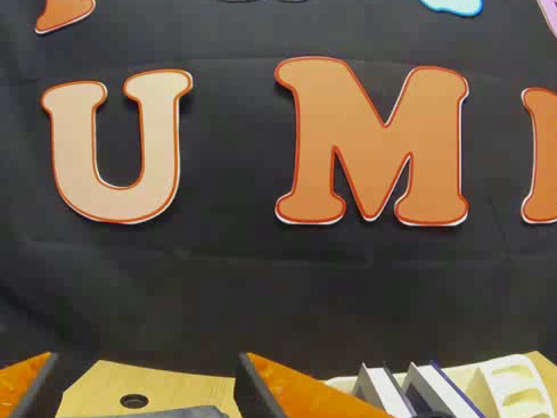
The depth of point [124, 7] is 55 cm.
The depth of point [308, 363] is 71 cm.
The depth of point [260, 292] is 66 cm.
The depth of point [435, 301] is 67 cm.
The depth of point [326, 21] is 56 cm.
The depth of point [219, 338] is 69 cm.
